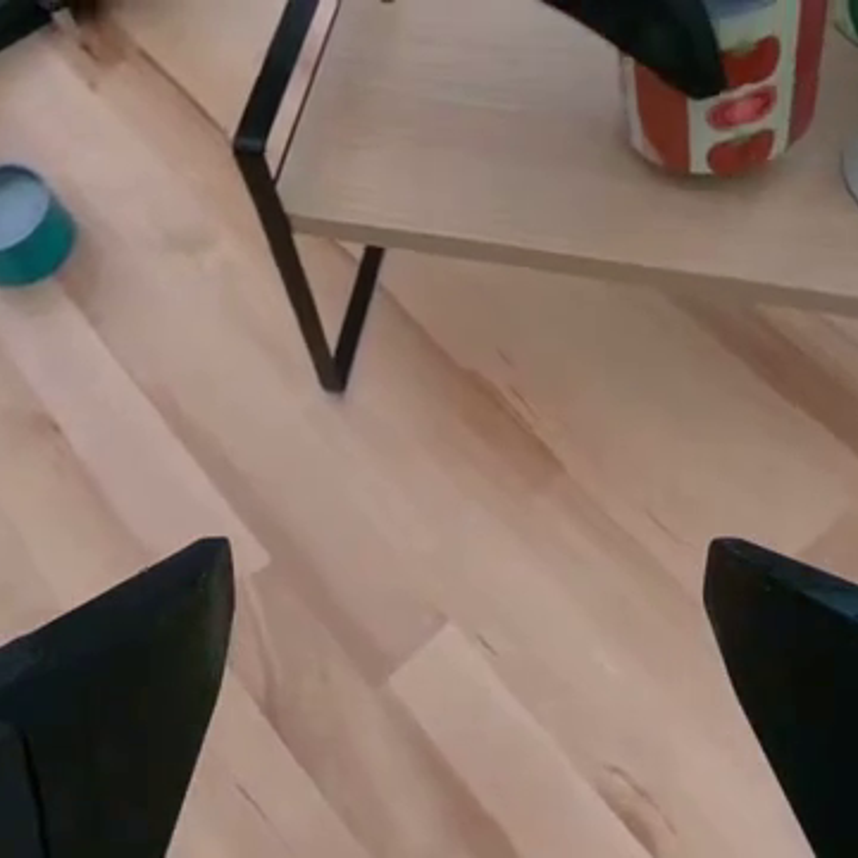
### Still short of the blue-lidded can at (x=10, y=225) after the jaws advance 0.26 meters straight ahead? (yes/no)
Yes

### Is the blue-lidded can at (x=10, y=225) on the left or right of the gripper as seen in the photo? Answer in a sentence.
Horizontally, the blue-lidded can at (x=10, y=225) is offset from the gripper to the left.

